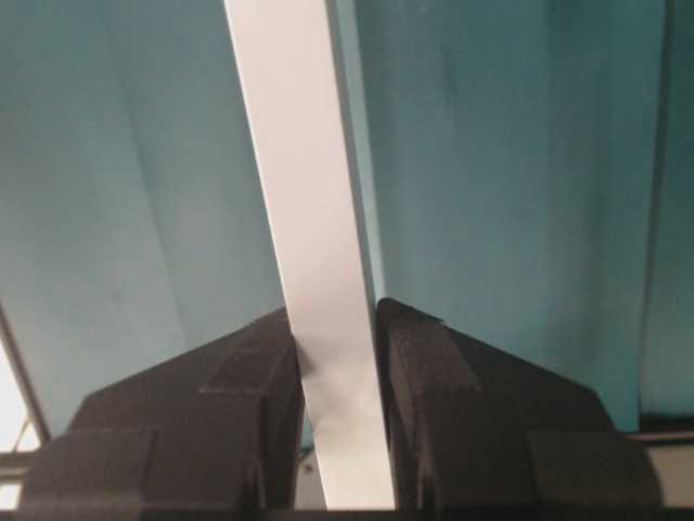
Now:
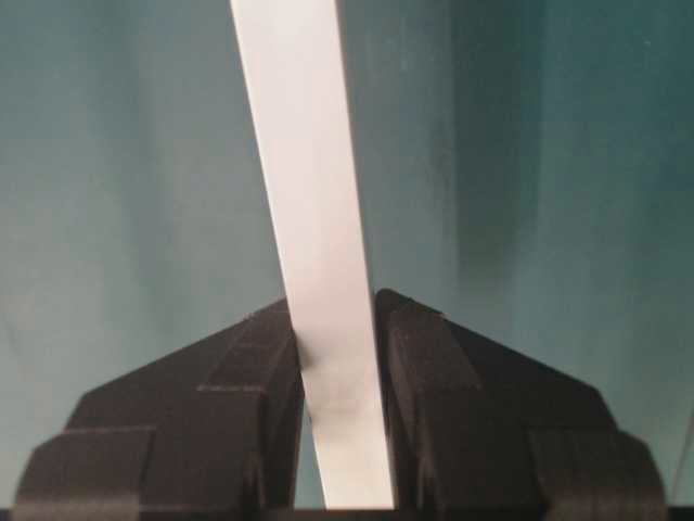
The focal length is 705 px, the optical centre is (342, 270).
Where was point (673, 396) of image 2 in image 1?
[631, 257]
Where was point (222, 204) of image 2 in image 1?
hidden
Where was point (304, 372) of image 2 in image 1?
moved
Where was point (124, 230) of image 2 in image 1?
[242, 152]
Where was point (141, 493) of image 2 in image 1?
on the gripper
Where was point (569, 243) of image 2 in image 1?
[543, 140]
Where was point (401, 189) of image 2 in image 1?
[428, 107]
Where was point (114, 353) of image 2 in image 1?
[230, 248]
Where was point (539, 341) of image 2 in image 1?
[530, 218]
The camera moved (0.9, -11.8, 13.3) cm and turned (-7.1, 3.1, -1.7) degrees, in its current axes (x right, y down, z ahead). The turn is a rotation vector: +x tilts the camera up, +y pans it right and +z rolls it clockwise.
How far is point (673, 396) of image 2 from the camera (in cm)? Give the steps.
In image 1: (631, 257)
Lens distortion: small
With the camera's turn undone = (631, 257) rotated by (7.1, -3.1, 1.7) degrees = (591, 178)
Disparity in y = 178 - 396 = -218 px
Pixels from centre = 178 - 270 = -92 px
Depth = (focal length × move down - pixels from centre × move ahead) / disparity = (705 × (-11.8) - (-92) × 13.3) / (-218) = (-8319 - (-1223.6)) / (-218) = -7095.4 / (-218) = 32.5 cm
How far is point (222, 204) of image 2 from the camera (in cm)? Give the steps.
In image 1: hidden, so can't triangulate
Estimated depth ≈ 29.7 cm
